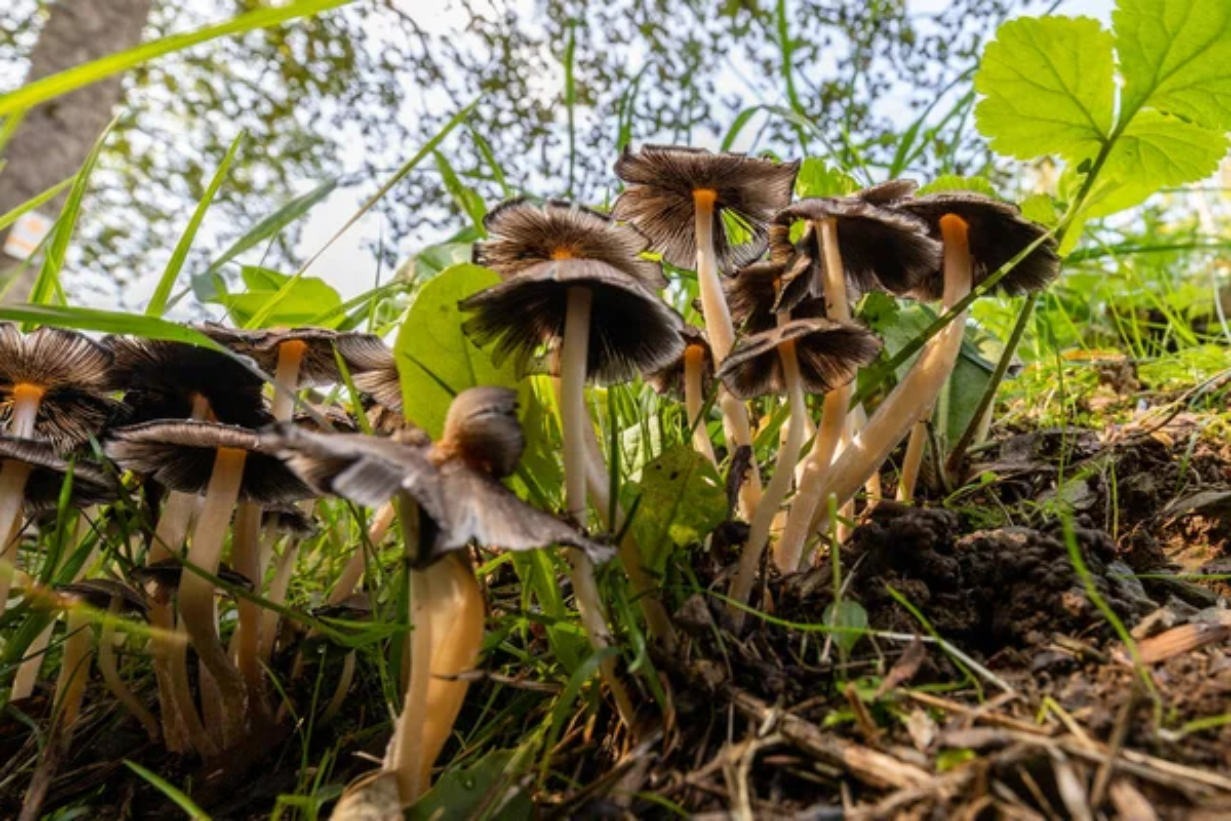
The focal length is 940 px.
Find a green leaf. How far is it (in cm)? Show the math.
Pixel: (189, 235)
Edge pixels: (150, 315), (241, 132)
Span in pixels = √((241 − 150)² + (315 − 132)²) = 204 px
True span ≈ 3.8 cm
Distance from the camera = focal length × true span / span in pixels = 940 × 3.8 / 204 = 17.5 cm
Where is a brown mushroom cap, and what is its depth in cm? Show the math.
Pixel: (546, 310)
Edge pixels: (460, 302), (678, 333)
Span in pixels = √((678 − 460)² + (333 − 302)²) = 220 px
True span ≈ 3.2 cm
Distance from the camera = focal length × true span / span in pixels = 940 × 3.2 / 220 = 13.7 cm
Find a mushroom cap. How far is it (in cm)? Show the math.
Pixel: (431, 487)
Edge pixels: (267, 434), (608, 557)
Span in pixels = √((608 − 267)² + (557 − 434)²) = 363 px
True span ≈ 4.0 cm
Distance from the camera = focal length × true span / span in pixels = 940 × 4.0 / 363 = 10.4 cm
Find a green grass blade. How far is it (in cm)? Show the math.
Pixel: (362, 210)
Edge pixels: (249, 327), (477, 101)
Span in pixels = √((477 − 249)² + (327 − 101)²) = 321 px
True span ≈ 6.1 cm
Distance from the camera = focal length × true span / span in pixels = 940 × 6.1 / 321 = 17.9 cm
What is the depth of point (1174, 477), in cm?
17.8
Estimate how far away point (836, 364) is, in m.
0.152
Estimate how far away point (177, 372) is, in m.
0.158
